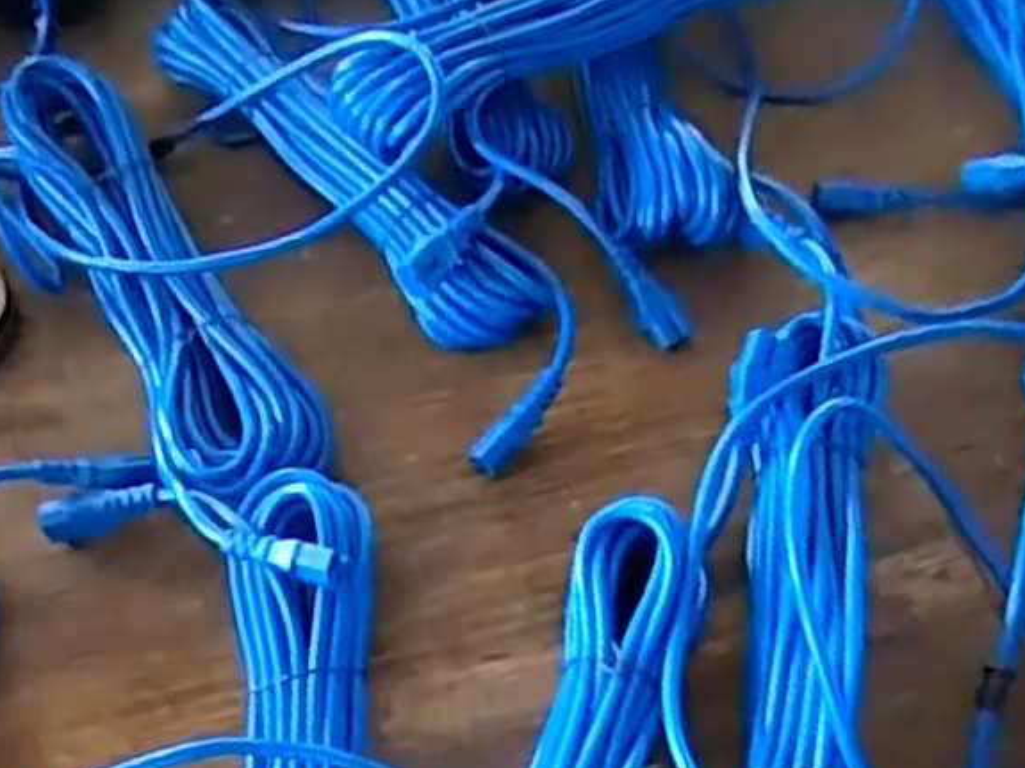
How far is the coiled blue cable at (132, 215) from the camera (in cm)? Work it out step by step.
Edges: (16, 66), (286, 468)
Physical span ≈ 28.1 cm
Span in pixels = √((286 − 16)² + (468 − 66)²) = 484 px
Focal length ≈ 1270 px
Depth = focal length × physical span ÷ span in pixels = 1270 × 28.1 ÷ 484 = 73.7 cm
